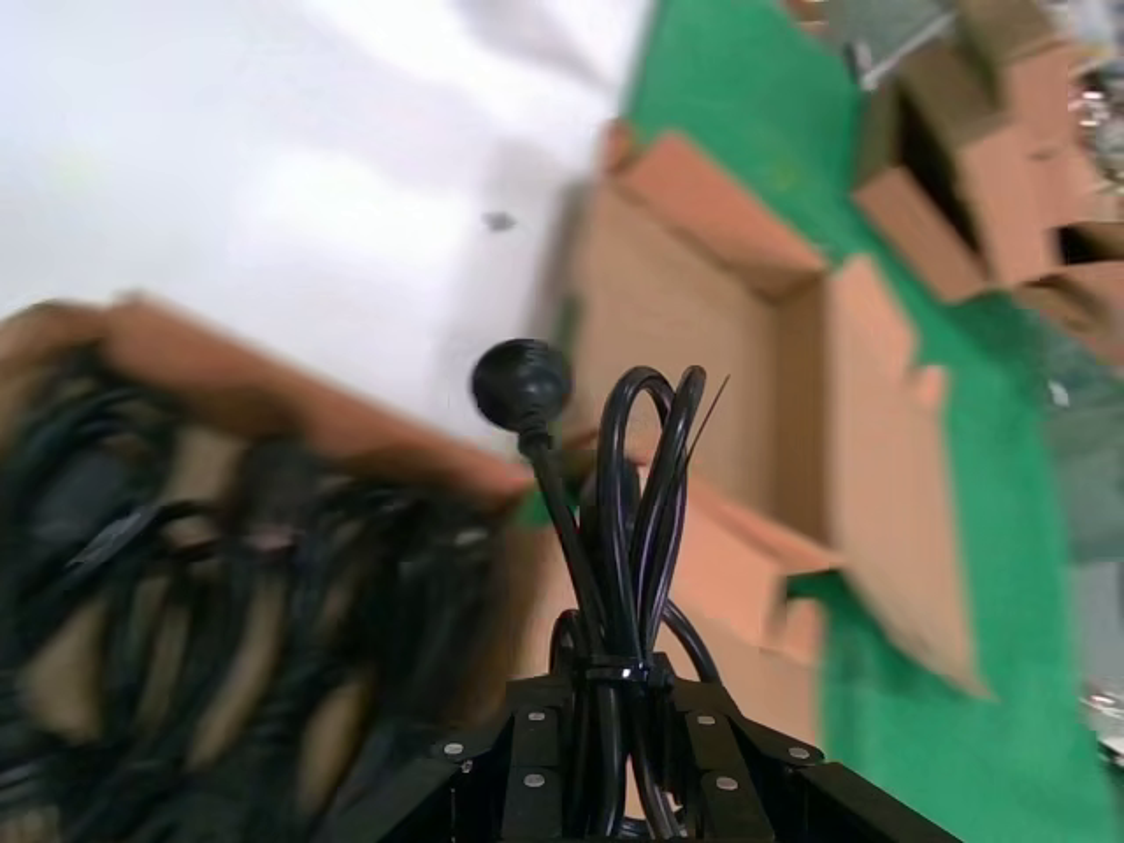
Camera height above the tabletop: 12.2 in
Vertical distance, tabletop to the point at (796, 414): 0.9 in
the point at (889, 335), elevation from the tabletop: 1.0 in
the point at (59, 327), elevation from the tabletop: 1.9 in
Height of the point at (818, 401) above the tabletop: 1.6 in
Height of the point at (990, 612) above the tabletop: 0.0 in
